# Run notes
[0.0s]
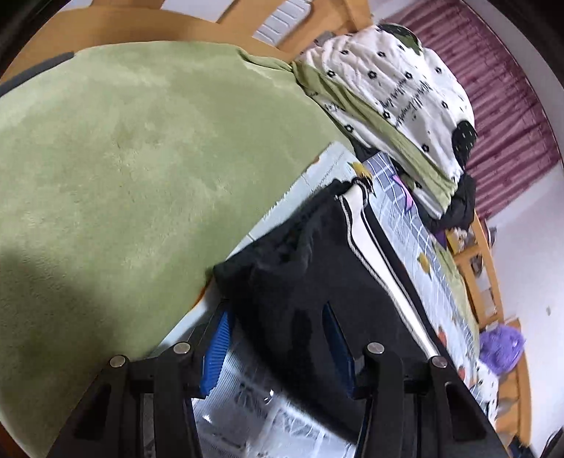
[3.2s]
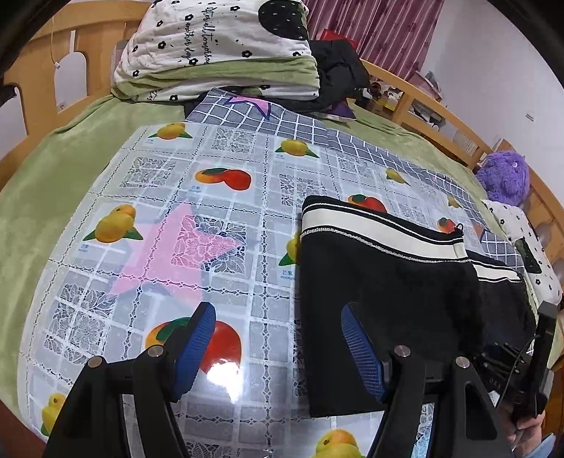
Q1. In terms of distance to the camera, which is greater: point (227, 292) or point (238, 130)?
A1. point (238, 130)

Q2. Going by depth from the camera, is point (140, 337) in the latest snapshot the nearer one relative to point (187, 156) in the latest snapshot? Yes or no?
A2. yes

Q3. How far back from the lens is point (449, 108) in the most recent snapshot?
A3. 1496 millimeters

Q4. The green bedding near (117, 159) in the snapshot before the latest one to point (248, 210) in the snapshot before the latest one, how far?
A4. 94 millimeters

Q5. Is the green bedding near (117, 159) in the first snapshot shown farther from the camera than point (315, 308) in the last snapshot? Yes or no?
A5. no

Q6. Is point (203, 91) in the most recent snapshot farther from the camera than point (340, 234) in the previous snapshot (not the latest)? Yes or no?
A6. yes

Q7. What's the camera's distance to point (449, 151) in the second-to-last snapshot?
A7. 486 millimeters

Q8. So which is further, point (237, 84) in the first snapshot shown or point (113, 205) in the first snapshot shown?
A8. point (237, 84) in the first snapshot shown

